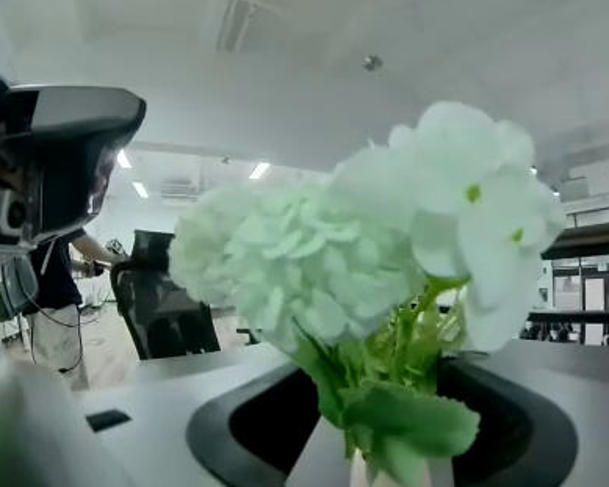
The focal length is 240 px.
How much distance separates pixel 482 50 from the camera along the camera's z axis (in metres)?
1.89

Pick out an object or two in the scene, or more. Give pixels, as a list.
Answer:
- flowers (359, 232)

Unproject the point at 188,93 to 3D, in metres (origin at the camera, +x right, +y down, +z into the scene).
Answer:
(-1.346, -1.578, 2.339)

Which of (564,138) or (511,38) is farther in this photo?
(564,138)

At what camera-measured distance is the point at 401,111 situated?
128.49 inches

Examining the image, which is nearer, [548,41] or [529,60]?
[548,41]

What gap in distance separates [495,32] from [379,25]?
4.661 feet

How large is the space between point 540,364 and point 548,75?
13.799ft

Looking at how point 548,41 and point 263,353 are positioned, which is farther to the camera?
point 548,41

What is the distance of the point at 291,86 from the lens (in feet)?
8.85

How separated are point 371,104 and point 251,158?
193.1cm

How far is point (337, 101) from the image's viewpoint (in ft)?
9.57

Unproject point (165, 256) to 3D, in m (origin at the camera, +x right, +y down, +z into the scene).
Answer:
(-0.692, 0.063, 1.165)

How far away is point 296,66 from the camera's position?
2.65 m

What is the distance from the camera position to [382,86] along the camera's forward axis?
2.98 m

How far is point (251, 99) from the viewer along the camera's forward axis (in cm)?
258.0

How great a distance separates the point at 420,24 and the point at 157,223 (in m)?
7.85

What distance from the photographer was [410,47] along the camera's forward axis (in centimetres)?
220.6
